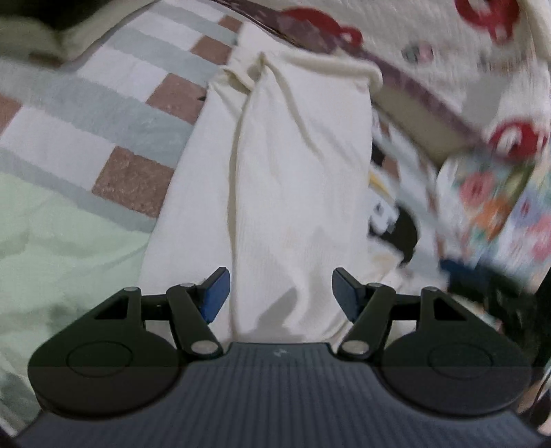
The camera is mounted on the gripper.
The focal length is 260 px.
In camera coordinates, the point at x=290, y=192 has a depth of 11.3 inches.
The point at x=370, y=208 sits 15.7 inches from the camera.
The distance from the camera to the point at x=260, y=396 is 1.8 inches.
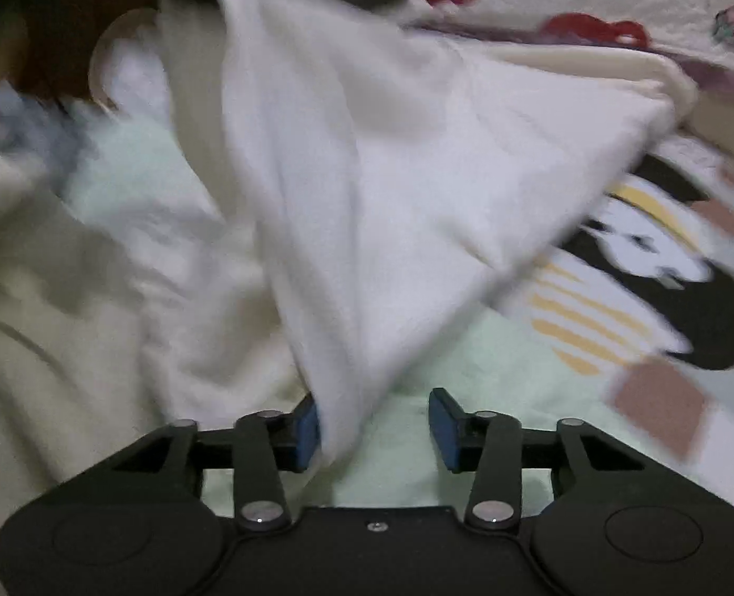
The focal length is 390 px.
In camera coordinates, the point at x=493, y=5 has a depth of 20.2 inches.
The point at x=580, y=80 sits 14.5 inches from the camera.
The distance from the camera to the point at x=644, y=429 is 6.7 inches.
